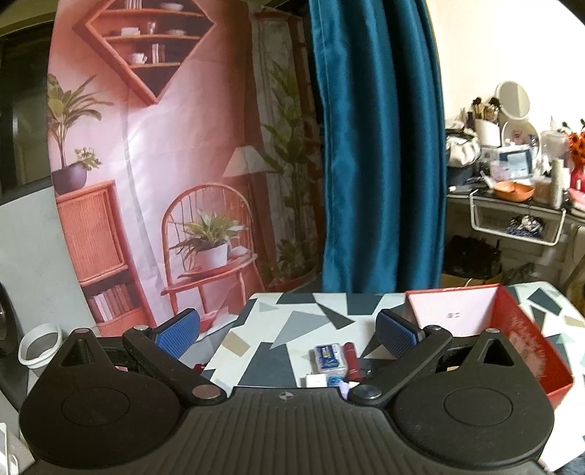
[INFO] spatial distance the surface at x=284, y=32 to the surface at x=318, y=243: 1176 mm
[INFO] the surface at x=284, y=32 distance from lens: 1090 mm
[INFO] the surface at x=318, y=243 z-depth: 1504 mm
